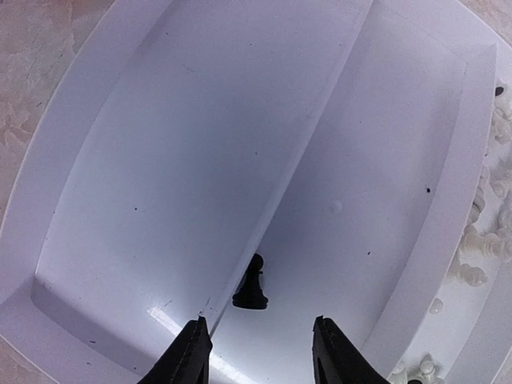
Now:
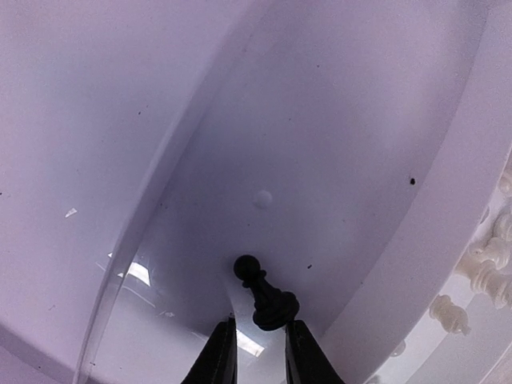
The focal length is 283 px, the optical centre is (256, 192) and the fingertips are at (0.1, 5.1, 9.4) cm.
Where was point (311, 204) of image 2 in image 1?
[367, 209]
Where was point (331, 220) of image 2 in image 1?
[380, 219]
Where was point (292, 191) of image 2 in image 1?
[354, 201]
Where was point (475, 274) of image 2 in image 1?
[483, 245]
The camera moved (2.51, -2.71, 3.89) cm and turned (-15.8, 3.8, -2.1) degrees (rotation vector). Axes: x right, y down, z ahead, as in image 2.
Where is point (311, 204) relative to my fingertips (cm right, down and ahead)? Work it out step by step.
In image 1: (367, 209)
Lens distortion: small
Without the rotation = (367, 209) rotated by (15.8, -3.8, 2.1) degrees = (348, 134)
Disparity in y = 134 − 204 = -70 px
Pixels from centre = 134 − 192 = -58 px
Depth = (focal length × move down − pixels from centre × move ahead) / disparity = (283 × (-2.71) − (-58) × 3.89) / (-70) = (-766.93 − (-225.62)) / (-70) = -541.31 / (-70) = 7.7 cm
Right of the camera = (x − centre x) × depth / focal length = (311 − 256) × 7.7 / 283 = 1.5 cm
Down from the camera = (y − centre y) × depth / focal length = (204 − 192) × 7.7 / 283 = 0.3 cm
From the fingertips = (right, down, depth) − fingertips = (1.5, 0.3, 7.7) − (0.1, 5.1, 9.4) = (1.4, -4.8, -1.7) cm
Between the fingers? no
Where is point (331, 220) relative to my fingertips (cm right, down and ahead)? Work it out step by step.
In image 1: (380, 219)
Lens distortion: small
Without the rotation = (380, 219) rotated by (15.8, -3.8, 2.1) degrees = (360, 145)
Disparity in y = 145 − 220 = -75 px
Pixels from centre = 145 − 192 = -47 px
Depth = (focal length × move down − pixels from centre × move ahead) / disparity = (283 × (-2.71) − (-47) × 3.89) / (-75) = (-766.93 − (-182.83)) / (-75) = -584.1 / (-75) = 7.8 cm
Right of the camera = (x − centre x) × depth / focal length = (331 − 256) × 7.8 / 283 = 2.1 cm
Down from the camera = (y − centre y) × depth / focal length = (220 − 192) × 7.8 / 283 = 0.8 cm
From the fingertips = (right, down, depth) − fingertips = (2.1, 0.8, 7.8) − (0.1, 5.1, 9.4) = (2.0, -4.3, -1.6) cm
Between the fingers? no
